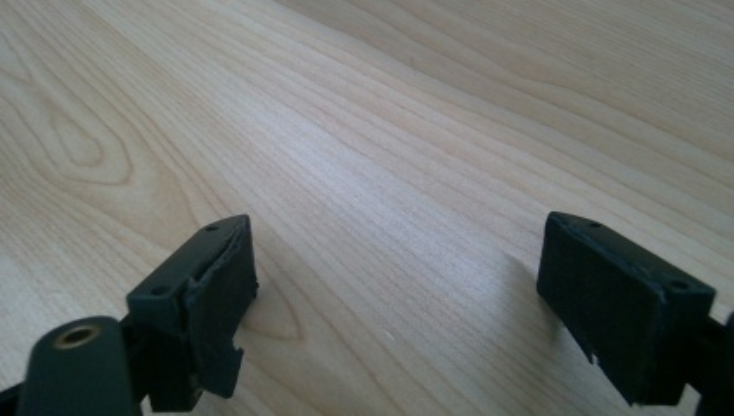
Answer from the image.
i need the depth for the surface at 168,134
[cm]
~13.3cm
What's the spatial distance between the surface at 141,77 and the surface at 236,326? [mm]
~119mm
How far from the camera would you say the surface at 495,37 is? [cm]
~15.4cm
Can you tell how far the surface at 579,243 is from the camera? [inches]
~3.0in
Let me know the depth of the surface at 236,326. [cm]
~7.8cm
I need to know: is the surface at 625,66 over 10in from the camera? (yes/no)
No
